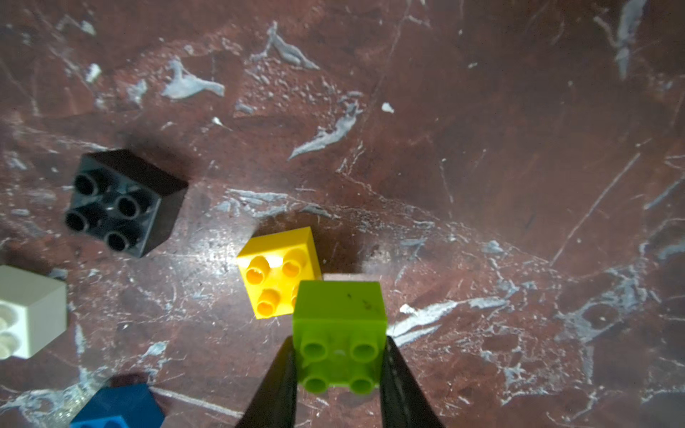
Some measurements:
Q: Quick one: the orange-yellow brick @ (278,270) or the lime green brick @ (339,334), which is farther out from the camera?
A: The orange-yellow brick
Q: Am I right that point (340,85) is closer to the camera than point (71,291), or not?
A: Yes
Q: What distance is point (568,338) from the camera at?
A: 0.144 m
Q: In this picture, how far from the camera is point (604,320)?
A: 0.140 m
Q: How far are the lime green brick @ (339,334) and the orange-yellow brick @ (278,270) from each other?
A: 0.040 m
